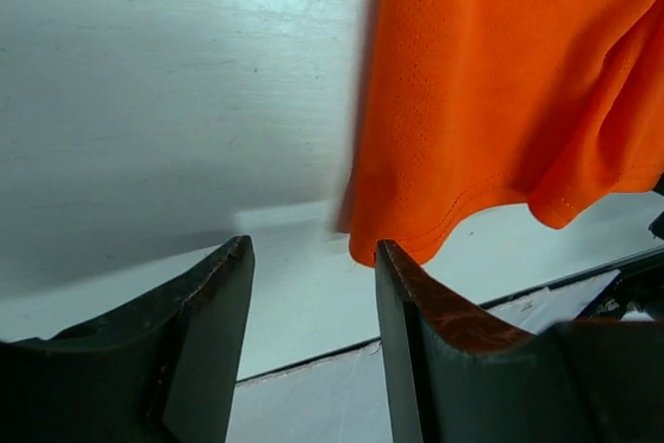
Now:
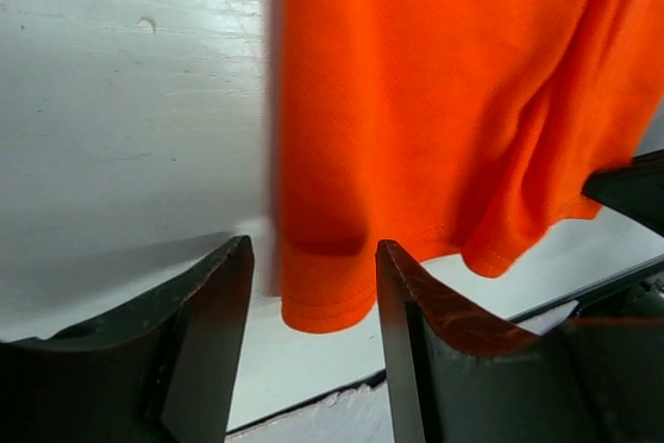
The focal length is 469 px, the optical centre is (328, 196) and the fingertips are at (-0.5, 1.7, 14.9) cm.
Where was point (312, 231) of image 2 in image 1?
[393, 165]
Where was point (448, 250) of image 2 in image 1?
[513, 198]
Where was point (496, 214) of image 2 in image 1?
[570, 160]
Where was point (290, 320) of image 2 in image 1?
[359, 256]
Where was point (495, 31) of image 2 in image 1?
out of view
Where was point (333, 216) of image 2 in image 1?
[415, 146]
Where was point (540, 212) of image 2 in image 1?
[618, 159]
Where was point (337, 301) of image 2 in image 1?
[409, 238]
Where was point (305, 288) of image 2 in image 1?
[378, 223]
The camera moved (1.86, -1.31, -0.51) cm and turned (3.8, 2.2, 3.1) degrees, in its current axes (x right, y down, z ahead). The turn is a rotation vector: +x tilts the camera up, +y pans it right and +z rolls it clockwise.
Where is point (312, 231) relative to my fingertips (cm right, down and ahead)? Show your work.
In image 1: (393, 165)
Lens distortion: small
Without the rotation = (393, 165) rotated by (-3.8, -2.2, -3.1) degrees = (374, 193)
Parallax in x = 374 - 312 = 62 px
Pixels from centre = 374 - 328 = 46 px
Depth = (focal length × move right - pixels from centre × move ahead) / parallax = (469 × 1.86 - 46 × (-0.51)) / 62 = (872.34 - (-23.46)) / 62 = 895.8 / 62 = 14.4 cm
Right of the camera = (x - centre x) × depth / focal length = (312 - 328) × 14.4 / 469 = -0.5 cm
Down from the camera = (y - centre y) × depth / focal length = (231 - 196) × 14.4 / 469 = 1.1 cm
From the fingertips = (right, down, depth) - fingertips = (-0.5, 1.1, 14.4) - (-0.5, 1.7, 14.9) = (0.0, -0.6, -0.5) cm
Between the fingers? yes
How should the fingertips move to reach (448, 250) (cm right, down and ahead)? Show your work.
In image 1: (513, 198)
Lens distortion: small
Without the rotation = (513, 198) rotated by (-3.8, -2.2, -3.1) degrees = (493, 219)
Parallax in x = 493 - 448 = 45 px
Pixels from centre = 493 - 328 = 165 px
Depth = (focal length × move right - pixels from centre × move ahead) / parallax = (469 × 1.86 - 165 × (-0.51)) / 45 = (872.34 - (-84.15)) / 45 = 956.49 / 45 = 21.3 cm
Right of the camera = (x - centre x) × depth / focal length = (448 - 328) × 21.3 / 469 = 5.4 cm
Down from the camera = (y - centre y) × depth / focal length = (250 - 196) × 21.3 / 469 = 2.5 cm
From the fingertips = (right, down, depth) - fingertips = (5.4, 2.5, 21.3) - (-0.5, 1.7, 14.9) = (5.9, 0.8, 6.4) cm
Between the fingers? no
